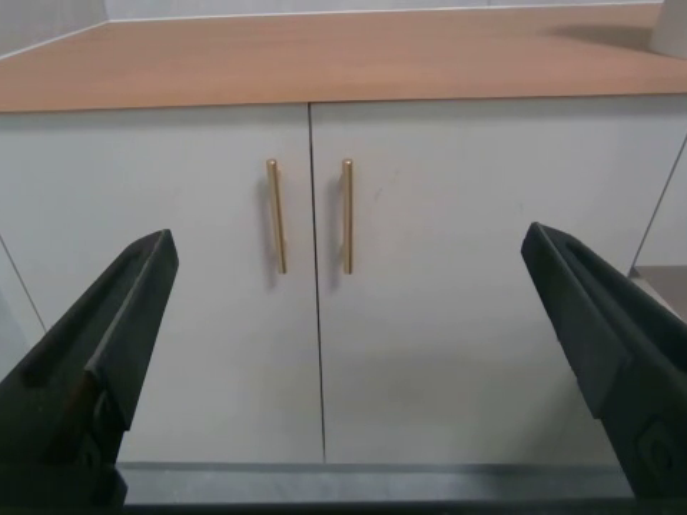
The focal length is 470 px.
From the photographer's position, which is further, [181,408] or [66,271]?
[181,408]

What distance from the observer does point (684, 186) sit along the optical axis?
564 mm

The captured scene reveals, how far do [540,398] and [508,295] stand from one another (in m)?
0.24

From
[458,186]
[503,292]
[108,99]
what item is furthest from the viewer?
[503,292]

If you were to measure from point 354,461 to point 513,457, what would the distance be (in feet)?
0.96

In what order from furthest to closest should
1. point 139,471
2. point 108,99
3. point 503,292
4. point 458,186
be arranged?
point 139,471 > point 503,292 > point 458,186 > point 108,99

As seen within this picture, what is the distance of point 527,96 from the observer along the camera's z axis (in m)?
0.49

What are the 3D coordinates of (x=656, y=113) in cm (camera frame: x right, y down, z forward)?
(33.3, -15.3, 51.2)

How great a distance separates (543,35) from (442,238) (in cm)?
35.8

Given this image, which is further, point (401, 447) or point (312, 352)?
point (401, 447)

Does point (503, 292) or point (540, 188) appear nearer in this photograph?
point (540, 188)

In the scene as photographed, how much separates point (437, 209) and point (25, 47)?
65.6 cm

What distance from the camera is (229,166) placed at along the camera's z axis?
0.53 metres

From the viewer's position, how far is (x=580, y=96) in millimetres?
497

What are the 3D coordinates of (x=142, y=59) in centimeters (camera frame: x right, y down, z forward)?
(-27.3, -26.9, 61.7)

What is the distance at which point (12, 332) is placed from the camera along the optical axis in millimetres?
648

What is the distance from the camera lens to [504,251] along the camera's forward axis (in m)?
0.61

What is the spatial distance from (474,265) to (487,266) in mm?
17

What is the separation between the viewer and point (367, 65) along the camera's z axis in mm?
552

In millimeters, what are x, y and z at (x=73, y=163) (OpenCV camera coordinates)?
(-314, -109, 524)

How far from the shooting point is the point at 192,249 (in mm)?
594

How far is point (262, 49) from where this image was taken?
65.6cm

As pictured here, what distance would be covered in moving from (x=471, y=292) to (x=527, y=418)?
1.007ft
